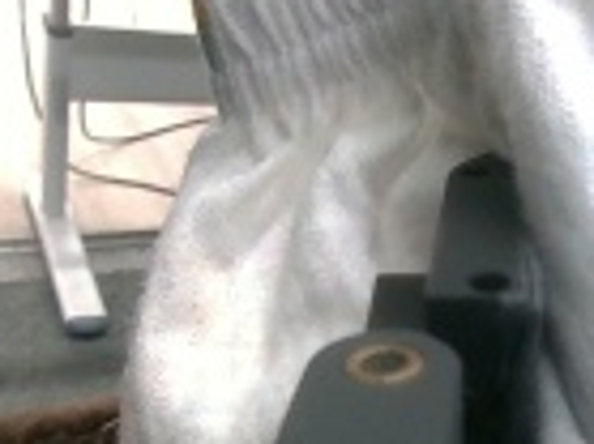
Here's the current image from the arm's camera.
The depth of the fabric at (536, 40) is 9.6 cm.
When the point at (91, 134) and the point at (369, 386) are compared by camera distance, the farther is the point at (91, 134).
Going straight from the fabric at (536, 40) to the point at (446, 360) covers 3.9 cm.
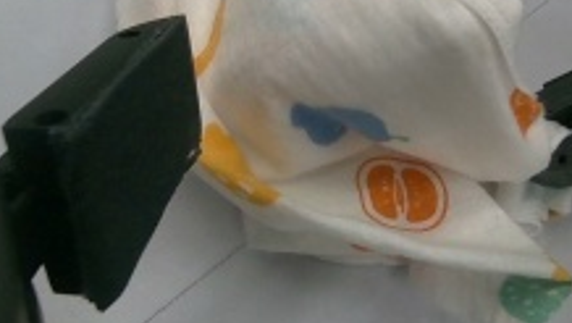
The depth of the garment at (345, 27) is 12.8 cm.
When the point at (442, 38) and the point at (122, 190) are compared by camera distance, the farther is the point at (442, 38).
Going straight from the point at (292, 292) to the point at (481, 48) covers 8.7 cm.
